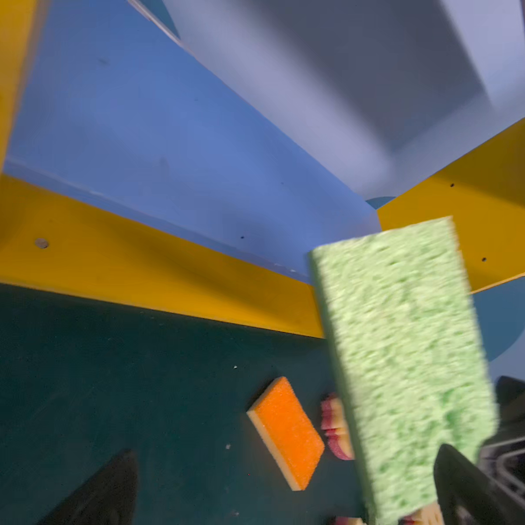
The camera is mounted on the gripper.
**If sunlight bounced off a mirror at the green sponge near (410, 365) and landed on the orange sponge near (288, 432), which way in the frame would the reflected light travel, left or right? Format: JSON**
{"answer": "left"}

**To tow the orange sponge near (288, 432) farther from the green sponge near (410, 365), which way should the robot drag it, left or right? Format: JSON**
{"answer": "left"}

**A list sorted from nearest to farthest from the camera puts the green sponge near (410, 365) before the orange sponge near (288, 432). Is that order correct or wrong? Format: JSON**
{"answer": "correct"}

